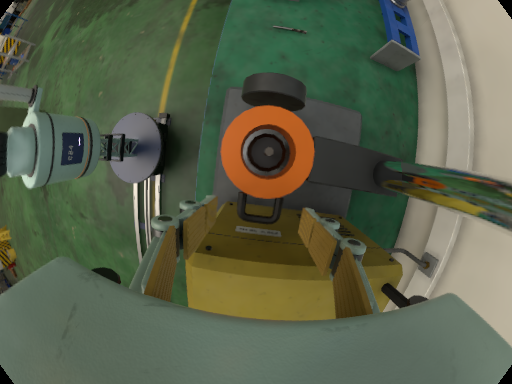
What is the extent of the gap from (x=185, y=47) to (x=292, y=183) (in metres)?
1.616

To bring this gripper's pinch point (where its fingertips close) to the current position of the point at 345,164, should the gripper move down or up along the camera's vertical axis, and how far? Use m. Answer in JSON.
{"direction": "up", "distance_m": 0.067}

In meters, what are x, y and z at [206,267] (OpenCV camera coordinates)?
(-0.054, 0.083, 0.187)

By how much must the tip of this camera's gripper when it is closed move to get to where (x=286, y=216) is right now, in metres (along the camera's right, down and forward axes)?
(0.060, 0.020, 0.182)

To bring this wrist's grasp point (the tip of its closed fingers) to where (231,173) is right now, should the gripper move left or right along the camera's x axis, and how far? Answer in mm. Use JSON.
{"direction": "left", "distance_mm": 33}

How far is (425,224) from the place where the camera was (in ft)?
1.318

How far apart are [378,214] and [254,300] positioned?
508 mm

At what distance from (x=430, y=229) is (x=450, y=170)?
0.467 metres

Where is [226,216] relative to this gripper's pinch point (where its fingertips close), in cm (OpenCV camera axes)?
(-5.6, 1.3, 13.2)

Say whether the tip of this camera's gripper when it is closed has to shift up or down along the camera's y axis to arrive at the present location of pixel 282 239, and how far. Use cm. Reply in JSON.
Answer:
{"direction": "down", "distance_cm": 3.8}

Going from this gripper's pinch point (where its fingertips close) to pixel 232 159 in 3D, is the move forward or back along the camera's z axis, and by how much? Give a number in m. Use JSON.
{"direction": "forward", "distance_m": 0.025}

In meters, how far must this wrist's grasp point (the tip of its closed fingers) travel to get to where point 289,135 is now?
0.110

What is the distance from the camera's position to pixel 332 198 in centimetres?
44.6

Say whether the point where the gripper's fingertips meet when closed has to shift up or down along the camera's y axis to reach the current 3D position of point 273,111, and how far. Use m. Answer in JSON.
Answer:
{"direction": "up", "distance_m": 0.129}

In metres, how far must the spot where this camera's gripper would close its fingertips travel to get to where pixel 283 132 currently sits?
0.120

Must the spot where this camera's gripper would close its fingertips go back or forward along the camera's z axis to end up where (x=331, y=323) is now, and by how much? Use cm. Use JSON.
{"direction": "back", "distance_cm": 17.1}

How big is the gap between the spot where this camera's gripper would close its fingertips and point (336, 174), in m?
0.118

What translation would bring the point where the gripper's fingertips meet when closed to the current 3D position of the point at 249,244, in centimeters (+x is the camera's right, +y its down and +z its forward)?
(-1.2, 3.7, 3.9)

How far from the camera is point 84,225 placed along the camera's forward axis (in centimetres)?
144.7

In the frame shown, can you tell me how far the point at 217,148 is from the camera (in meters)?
0.474
